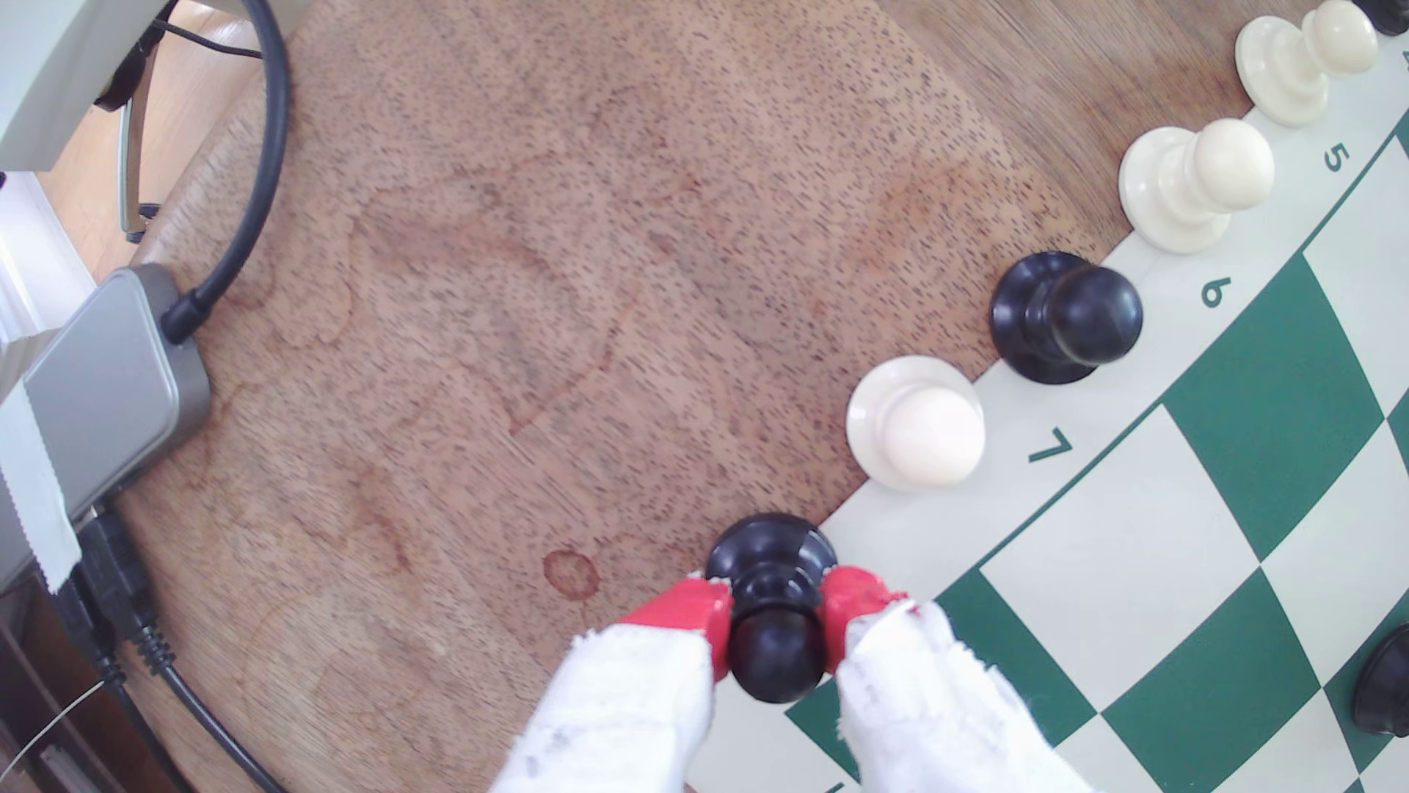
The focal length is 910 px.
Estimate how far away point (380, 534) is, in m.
0.133
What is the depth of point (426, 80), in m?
0.119
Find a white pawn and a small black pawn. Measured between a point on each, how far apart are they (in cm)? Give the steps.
White pawn: pixel (912, 411), depth: about 11.5 cm
Small black pawn: pixel (1064, 312), depth: about 9.4 cm
Offset across the image: about 1.7 cm
Depth offset = 11.5 - 9.4 = 2.1 cm
Total distance = sqrt(offset across the image^2 + depth offset^2) = sqrt(1.7^2 + 2.1^2) = 2.7 cm
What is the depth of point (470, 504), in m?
0.131
